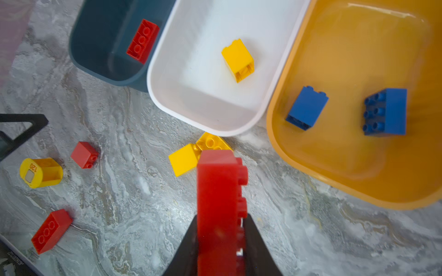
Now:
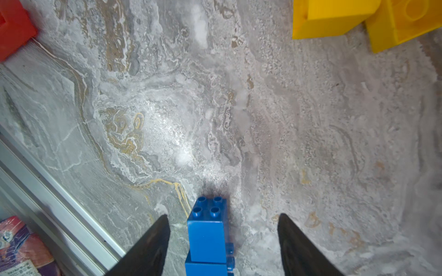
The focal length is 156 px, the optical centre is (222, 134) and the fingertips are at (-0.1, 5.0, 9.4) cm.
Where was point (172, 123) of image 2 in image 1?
[144, 242]
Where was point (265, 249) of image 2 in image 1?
out of view
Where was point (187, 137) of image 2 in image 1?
[154, 247]
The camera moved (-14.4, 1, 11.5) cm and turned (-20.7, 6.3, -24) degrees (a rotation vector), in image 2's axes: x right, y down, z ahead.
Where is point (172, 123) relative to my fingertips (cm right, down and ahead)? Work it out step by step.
In image 1: (144, 242)
Lens distortion: small
With the camera's turn undone = (144, 242) rotated by (20.7, -6.3, 24) degrees = (109, 139)
Shift in x = 109 - 172 = -63 px
Pixels from centre = 109 - 222 = -113 px
Depth = (focal length · move right - pixels from centre · move ahead) / shift = (156 · (-14.4) - (-113) · 11.5) / (-63) = (-2246.4 - (-1299.5)) / (-63) = -946.9 / (-63) = 15.0 cm
Right of the camera = (x - centre x) · depth / focal length = (172 - 222) · 15.0 / 156 = -4.8 cm
Down from the camera = (y - centre y) · depth / focal length = (123 - 134) · 15.0 / 156 = -1.1 cm
Offset = (right, down, depth) - fingertips = (-4.8, -1.1, 15.0) - (-0.1, 5.0, 9.4) = (-4.7, -6.1, 5.6) cm
Would the fingertips close on that exact spot? no
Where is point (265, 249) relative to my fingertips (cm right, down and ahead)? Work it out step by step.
In image 1: out of view, so can't triangulate
Depth ≈ 16.3 cm
Right of the camera ≈ 4.5 cm
Down from the camera ≈ 11.3 cm
Offset = (right, down, depth) - fingertips = (4.5, 11.3, 16.3) - (-0.1, 5.0, 9.4) = (4.6, 6.3, 6.9) cm
Would the fingertips close on that exact spot? no
